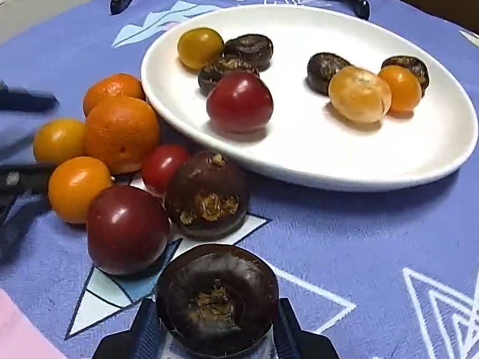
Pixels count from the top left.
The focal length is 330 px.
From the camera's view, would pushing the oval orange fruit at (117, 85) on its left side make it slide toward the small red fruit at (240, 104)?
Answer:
yes
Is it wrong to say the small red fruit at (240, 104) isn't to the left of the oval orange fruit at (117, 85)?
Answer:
no
